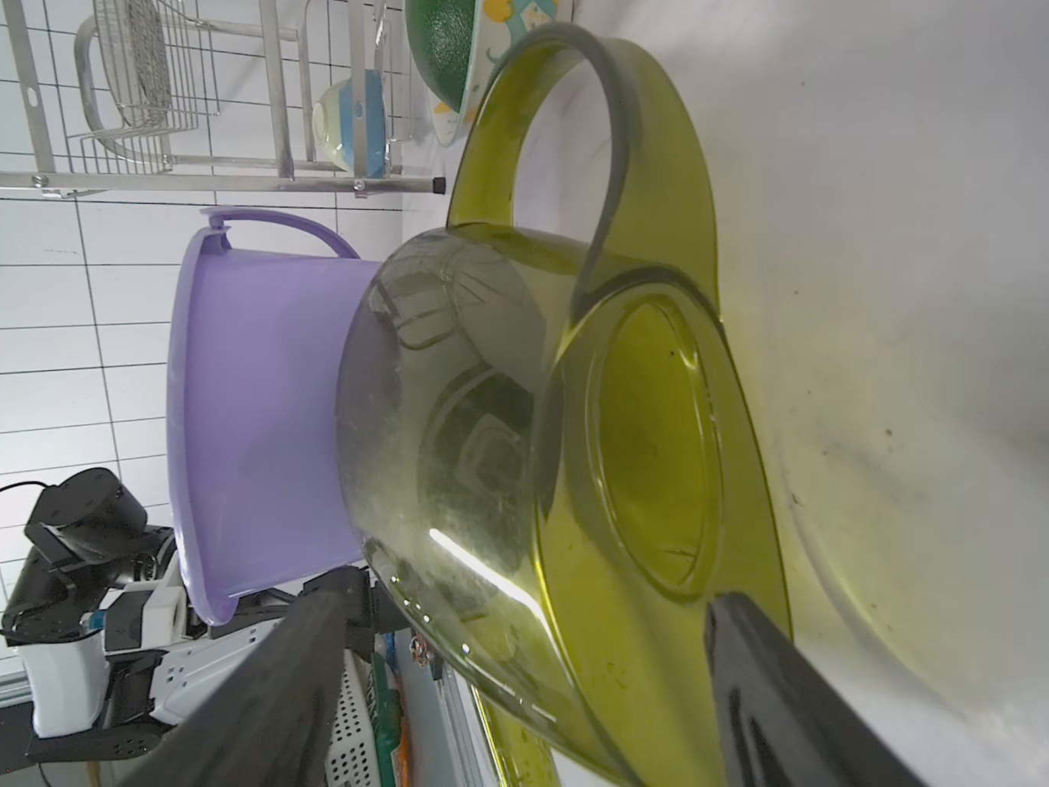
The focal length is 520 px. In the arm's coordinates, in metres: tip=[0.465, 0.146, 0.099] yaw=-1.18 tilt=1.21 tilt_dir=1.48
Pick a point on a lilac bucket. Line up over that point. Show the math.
Lilac bucket: pixel (266, 308)
Where the gripper would land: (832, 548)
Gap right in the image ≈ -0.192 m
Gap up in the image ≈ 0.056 m
Image right, in the arm's axes = (cos(yaw), sin(yaw)) = (cos(-1.18), sin(-1.18)) = (0.381, -0.925)
Image up, in the arm's axes = (-sin(yaw), cos(yaw)) = (0.925, 0.381)
Move = gap right * image right + gap up * image up = -0.192 * (0.381, -0.925) + 0.056 * (0.925, 0.381) = (-0.021, 0.199) m
Goal = tip + move = (0.465, 0.146) + (-0.021, 0.199) = (0.444, 0.345) m
Distance to move = sqrt((-0.021)^2 + 0.199^2) = 0.200 m
Already lined up (within 0.02 m)? 0.200 >= 0.02, so no
